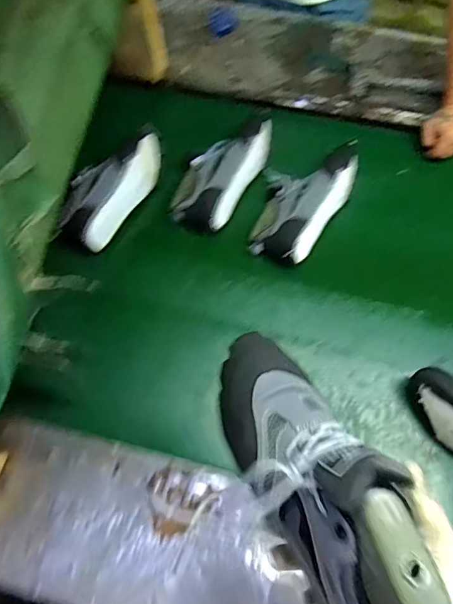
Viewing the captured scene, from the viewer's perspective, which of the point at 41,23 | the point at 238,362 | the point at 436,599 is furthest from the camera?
the point at 41,23

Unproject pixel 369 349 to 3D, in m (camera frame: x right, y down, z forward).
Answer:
(0.263, 0.087, 0.853)

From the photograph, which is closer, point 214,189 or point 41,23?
point 41,23

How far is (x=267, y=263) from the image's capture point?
2.903ft

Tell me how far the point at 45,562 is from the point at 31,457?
15.3 centimetres

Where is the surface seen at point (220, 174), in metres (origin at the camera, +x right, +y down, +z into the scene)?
(-0.011, -0.243, 0.892)

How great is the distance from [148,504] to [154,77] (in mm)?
840

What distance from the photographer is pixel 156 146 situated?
0.970m

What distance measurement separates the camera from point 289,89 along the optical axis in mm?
1022

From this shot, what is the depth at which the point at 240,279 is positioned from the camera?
0.884 m

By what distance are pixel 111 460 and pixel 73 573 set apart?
163 millimetres

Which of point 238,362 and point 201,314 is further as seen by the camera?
point 201,314

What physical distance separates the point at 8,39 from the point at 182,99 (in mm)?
513

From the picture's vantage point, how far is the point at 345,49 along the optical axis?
1.043 meters

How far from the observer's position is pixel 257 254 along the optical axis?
2.950ft

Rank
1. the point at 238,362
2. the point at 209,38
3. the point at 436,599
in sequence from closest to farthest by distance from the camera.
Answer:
1. the point at 436,599
2. the point at 238,362
3. the point at 209,38

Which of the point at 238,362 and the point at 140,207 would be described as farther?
the point at 140,207

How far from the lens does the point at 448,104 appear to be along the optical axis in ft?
3.049

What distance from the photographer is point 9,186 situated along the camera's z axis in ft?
1.703

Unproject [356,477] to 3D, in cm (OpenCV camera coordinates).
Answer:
(9.3, 12.6, 33.2)

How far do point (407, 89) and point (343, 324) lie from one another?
1.723 feet

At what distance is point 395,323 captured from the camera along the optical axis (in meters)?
0.863

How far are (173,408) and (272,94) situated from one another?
0.705 m
